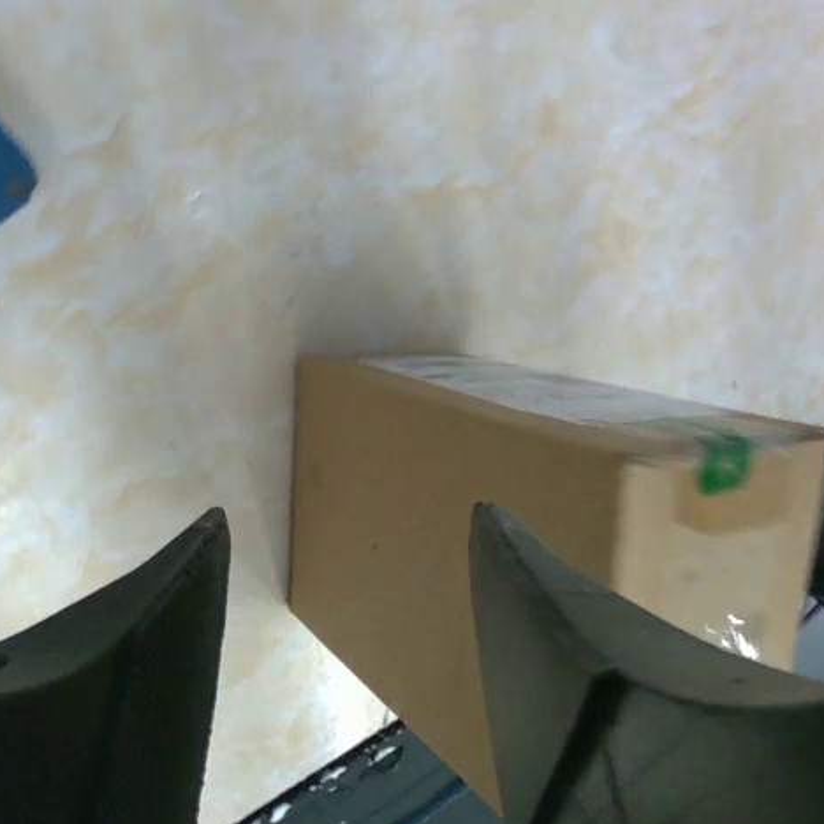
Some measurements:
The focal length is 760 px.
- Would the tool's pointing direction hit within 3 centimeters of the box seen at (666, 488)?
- nope
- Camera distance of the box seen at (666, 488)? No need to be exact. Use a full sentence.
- The box seen at (666, 488) is at a depth of 19 centimeters.
